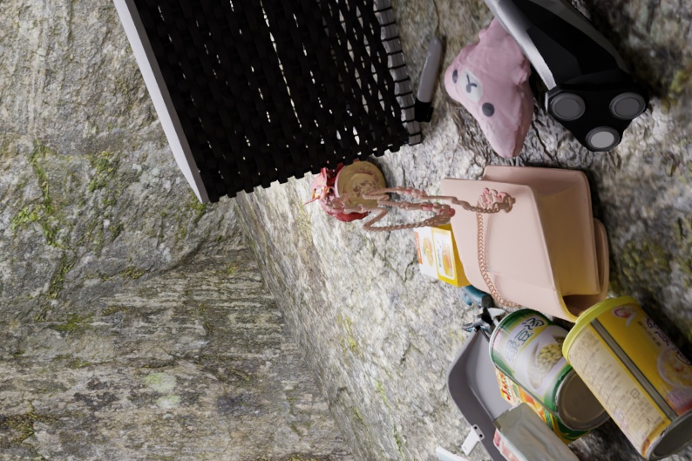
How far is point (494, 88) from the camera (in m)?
0.58
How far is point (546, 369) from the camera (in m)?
0.67
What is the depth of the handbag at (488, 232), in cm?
63.6
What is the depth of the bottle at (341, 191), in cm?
111.4
